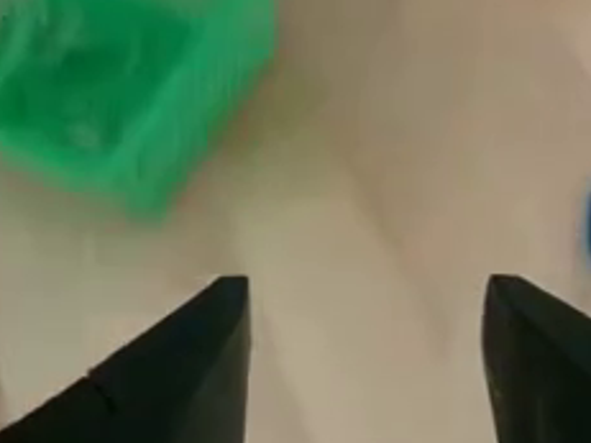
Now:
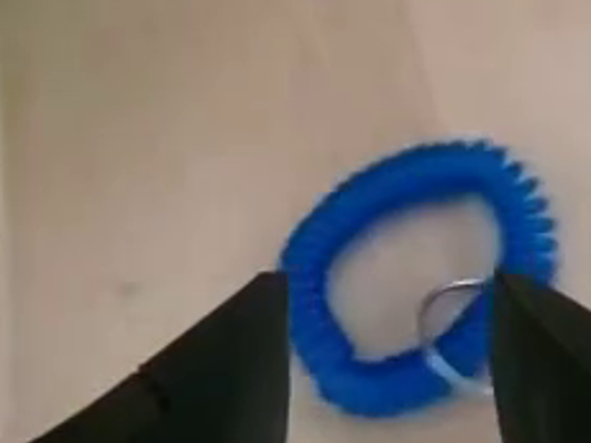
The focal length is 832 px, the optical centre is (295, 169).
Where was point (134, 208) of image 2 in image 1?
[456, 205]
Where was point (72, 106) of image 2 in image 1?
[392, 157]
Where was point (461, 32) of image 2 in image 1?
out of view
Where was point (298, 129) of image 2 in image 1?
[540, 139]
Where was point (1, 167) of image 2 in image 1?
[360, 202]
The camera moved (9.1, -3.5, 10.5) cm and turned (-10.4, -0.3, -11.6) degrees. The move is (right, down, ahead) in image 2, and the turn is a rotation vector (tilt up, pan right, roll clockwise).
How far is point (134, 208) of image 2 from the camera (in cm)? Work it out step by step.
Same point in image 1: (456, 205)
Lens distortion: small
Corrected for the turn = (456, 205) rotated by (10.4, 0.3, 11.6) degrees = (466, 87)
Shift in x = 466 - 134 = 332 px
Pixels from centre = 466 - 295 = 171 px
Depth = (focal length * move right - pixels from centre * move ahead) / shift = (832 * 9.1 - 171 * 10.5) / 332 = (7571.2 - 1795.5) / 332 = 5775.7 / 332 = 17.4 cm
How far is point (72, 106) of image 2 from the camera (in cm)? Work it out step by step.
Same point in image 1: (392, 157)
Lens distortion: small
Corrected for the turn = (392, 157) rotated by (10.4, 0.3, 11.6) degrees = (414, 26)
Shift in x = 414 - 72 = 342 px
Pixels from centre = 414 - 295 = 119 px
Depth = (focal length * move right - pixels from centre * move ahead) / shift = (832 * 9.1 - 119 * 10.5) / 342 = (7571.2 - 1249.5) / 342 = 6321.7 / 342 = 18.5 cm
